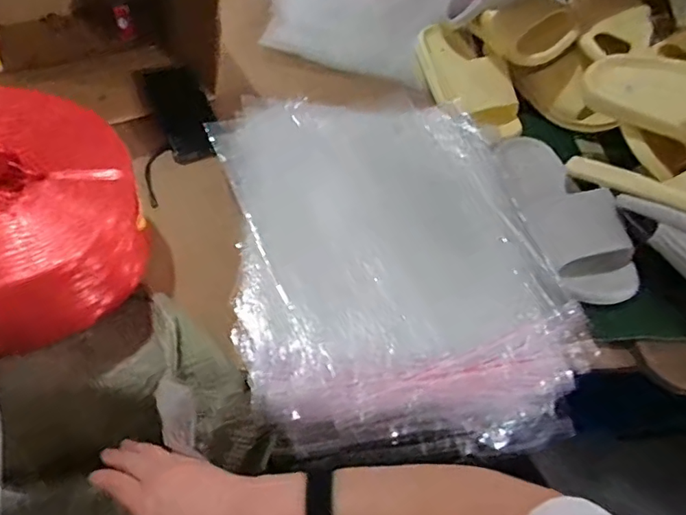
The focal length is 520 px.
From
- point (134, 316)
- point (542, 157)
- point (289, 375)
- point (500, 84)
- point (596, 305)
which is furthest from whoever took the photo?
point (500, 84)

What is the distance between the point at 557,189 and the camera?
0.70 metres

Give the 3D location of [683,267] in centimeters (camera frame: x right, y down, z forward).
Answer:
(37.8, 1.1, 60.9)

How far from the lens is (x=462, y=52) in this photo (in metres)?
0.89

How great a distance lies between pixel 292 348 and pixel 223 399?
87 mm

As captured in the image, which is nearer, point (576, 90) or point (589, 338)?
point (589, 338)

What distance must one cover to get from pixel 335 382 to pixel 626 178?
424mm

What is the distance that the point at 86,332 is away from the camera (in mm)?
538

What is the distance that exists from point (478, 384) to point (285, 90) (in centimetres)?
52.4

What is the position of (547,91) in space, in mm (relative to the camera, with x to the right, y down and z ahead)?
(309, -251, 811)

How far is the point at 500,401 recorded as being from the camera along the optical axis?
54.1 centimetres

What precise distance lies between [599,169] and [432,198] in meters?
0.20

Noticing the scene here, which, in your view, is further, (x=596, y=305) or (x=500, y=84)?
(x=500, y=84)

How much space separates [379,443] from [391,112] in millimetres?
461

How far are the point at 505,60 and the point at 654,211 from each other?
0.35 m

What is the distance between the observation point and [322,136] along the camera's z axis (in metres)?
0.69

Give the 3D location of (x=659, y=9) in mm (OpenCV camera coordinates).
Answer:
(465, -365, 803)

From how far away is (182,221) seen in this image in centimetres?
73.5

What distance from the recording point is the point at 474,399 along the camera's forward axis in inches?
21.17

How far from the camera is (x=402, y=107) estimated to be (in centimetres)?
76.0

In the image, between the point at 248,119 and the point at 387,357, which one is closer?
the point at 387,357

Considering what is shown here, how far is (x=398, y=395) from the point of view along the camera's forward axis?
1.663 ft

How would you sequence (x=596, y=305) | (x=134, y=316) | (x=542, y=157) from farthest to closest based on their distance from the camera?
(x=542, y=157) → (x=596, y=305) → (x=134, y=316)
